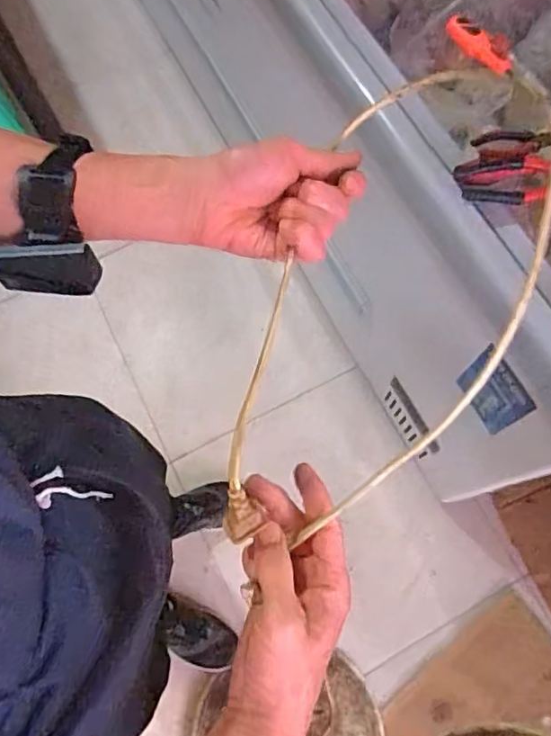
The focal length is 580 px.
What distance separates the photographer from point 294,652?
367 millimetres

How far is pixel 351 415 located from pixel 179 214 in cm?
101.5

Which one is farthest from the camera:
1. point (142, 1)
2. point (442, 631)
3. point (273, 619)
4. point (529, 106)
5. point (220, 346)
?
point (142, 1)

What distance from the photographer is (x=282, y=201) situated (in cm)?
40.3

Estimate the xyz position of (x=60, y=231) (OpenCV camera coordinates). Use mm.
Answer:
(-152, -98, 408)

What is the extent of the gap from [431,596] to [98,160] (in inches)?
46.10

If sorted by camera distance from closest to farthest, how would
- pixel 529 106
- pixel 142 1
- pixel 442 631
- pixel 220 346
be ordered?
pixel 529 106
pixel 442 631
pixel 220 346
pixel 142 1

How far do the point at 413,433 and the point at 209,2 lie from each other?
1036 mm

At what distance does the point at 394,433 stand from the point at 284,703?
974 millimetres

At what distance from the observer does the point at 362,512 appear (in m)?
1.403

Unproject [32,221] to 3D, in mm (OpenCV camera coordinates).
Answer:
(-170, -104, 405)

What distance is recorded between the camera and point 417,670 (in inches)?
48.10

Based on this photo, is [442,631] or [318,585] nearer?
[318,585]

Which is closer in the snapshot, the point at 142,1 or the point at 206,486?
the point at 206,486

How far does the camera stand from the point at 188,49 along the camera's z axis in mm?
1686

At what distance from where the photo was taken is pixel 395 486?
139.3 cm

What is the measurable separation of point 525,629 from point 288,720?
106.1cm

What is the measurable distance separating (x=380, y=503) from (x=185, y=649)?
52.6 cm

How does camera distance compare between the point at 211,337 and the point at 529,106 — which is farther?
the point at 211,337

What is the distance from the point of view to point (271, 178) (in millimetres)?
394

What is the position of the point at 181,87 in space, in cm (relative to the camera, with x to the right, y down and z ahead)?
(-30.5, -91.5, 182.4)

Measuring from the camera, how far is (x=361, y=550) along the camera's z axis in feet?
4.470

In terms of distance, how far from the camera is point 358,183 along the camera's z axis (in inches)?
16.37
